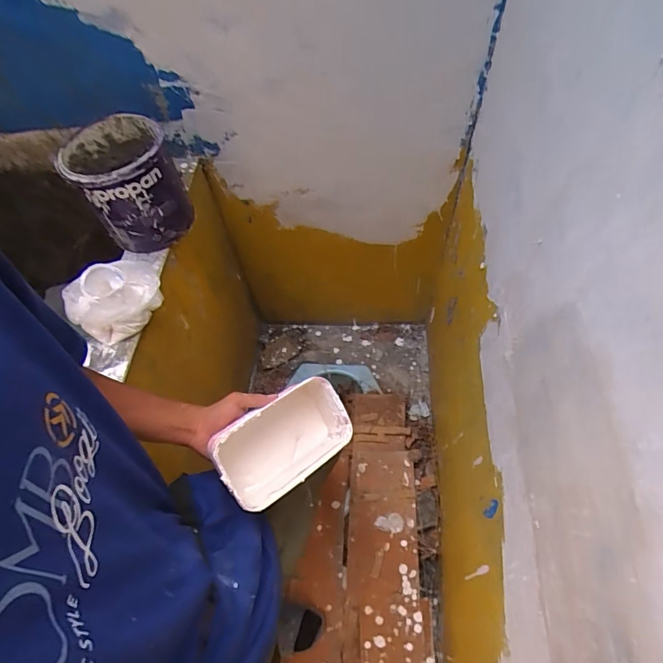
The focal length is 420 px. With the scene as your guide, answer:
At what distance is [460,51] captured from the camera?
2.770ft

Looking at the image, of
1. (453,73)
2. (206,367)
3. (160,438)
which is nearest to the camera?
(160,438)

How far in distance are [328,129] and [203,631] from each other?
3.153ft

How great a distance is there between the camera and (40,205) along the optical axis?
111.8 centimetres

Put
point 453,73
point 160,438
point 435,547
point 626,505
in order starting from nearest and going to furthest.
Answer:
point 626,505
point 160,438
point 453,73
point 435,547

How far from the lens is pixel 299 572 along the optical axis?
1.210 m

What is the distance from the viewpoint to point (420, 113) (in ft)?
3.060

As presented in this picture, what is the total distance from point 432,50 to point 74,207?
944 millimetres

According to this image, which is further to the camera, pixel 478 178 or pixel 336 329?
pixel 336 329

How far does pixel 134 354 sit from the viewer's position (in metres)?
0.748

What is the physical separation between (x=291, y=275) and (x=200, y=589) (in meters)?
1.048

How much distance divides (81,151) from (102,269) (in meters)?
0.242

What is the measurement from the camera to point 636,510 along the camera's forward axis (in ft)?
1.143

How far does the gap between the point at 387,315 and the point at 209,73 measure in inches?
36.66

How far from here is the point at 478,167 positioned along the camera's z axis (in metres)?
0.893

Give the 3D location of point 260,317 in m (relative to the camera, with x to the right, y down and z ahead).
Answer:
(-0.255, -0.049, 1.531)

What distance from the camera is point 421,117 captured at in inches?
36.89

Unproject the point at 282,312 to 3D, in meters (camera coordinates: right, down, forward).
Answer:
(-0.177, -0.068, 1.531)

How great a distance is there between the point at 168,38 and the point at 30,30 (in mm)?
282

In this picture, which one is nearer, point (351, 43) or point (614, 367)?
point (614, 367)

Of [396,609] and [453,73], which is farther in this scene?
[396,609]

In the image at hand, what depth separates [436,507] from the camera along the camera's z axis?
1.192 metres

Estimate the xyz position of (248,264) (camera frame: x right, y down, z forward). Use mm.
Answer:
(-254, -204, 1293)
